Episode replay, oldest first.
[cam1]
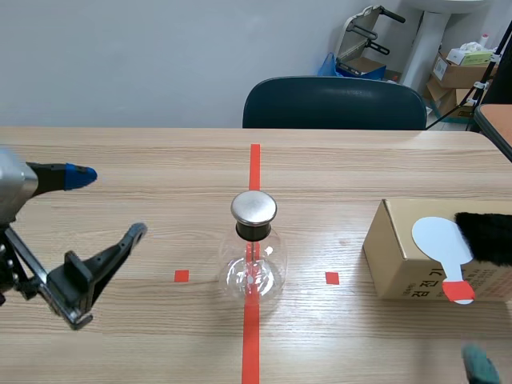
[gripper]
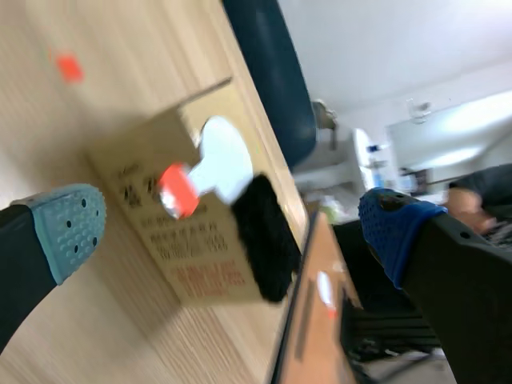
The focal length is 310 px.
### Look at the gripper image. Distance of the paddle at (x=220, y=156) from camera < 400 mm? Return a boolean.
True

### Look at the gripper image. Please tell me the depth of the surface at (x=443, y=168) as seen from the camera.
About 3153 mm

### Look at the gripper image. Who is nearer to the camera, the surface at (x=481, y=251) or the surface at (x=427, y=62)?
The surface at (x=481, y=251)

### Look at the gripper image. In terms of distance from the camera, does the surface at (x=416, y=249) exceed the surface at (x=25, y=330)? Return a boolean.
False

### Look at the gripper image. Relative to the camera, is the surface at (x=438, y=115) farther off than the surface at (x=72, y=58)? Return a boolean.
True

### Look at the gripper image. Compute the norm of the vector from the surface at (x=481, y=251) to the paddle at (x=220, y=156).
About 188 mm

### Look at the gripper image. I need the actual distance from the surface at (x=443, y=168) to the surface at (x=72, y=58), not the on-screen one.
About 3533 mm

